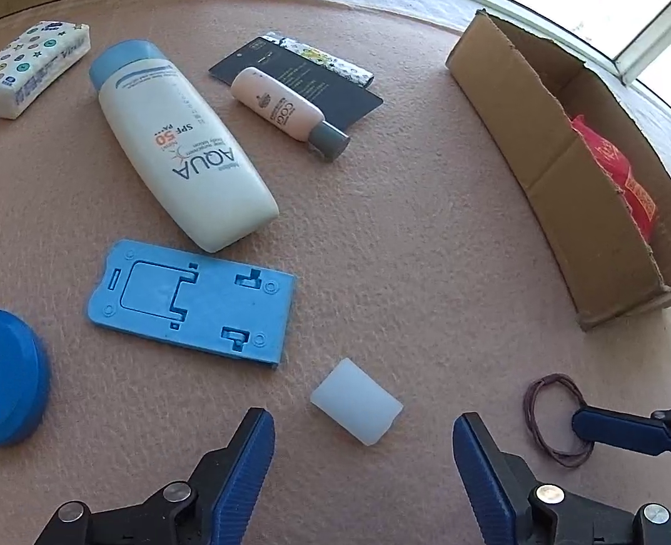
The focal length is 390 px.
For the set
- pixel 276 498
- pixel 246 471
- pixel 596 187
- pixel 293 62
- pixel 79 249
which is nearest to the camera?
pixel 246 471

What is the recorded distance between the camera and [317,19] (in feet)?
0.907

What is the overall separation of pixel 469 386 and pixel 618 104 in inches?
13.48

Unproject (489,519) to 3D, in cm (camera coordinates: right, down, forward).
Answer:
(3.5, 5.7, 7.0)

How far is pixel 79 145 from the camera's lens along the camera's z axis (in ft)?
0.516

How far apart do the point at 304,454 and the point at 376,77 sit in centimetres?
24.5

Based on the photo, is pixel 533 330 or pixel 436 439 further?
pixel 533 330

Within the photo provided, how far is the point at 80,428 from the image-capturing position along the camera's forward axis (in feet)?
0.346

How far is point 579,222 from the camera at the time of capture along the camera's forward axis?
19.5cm

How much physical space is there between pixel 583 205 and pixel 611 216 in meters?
0.020

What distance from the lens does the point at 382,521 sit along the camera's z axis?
0.393 ft

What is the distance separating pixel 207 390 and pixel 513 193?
0.718 ft

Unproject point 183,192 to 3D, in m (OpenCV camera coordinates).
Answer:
(-0.058, -0.031, 0.137)

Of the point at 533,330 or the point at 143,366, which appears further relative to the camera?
the point at 533,330

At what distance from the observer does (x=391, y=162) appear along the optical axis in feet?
0.688

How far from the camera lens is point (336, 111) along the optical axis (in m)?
0.210

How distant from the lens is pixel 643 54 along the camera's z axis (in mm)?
602

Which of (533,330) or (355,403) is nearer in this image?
(355,403)

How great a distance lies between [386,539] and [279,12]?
360mm

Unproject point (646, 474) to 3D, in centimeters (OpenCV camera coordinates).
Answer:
(20.4, 12.7, 16.4)

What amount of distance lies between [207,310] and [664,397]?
12.26 inches

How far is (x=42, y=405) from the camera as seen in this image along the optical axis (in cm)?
10.0

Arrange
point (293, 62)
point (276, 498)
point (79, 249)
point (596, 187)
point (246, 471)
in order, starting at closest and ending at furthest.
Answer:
point (246, 471), point (276, 498), point (79, 249), point (596, 187), point (293, 62)
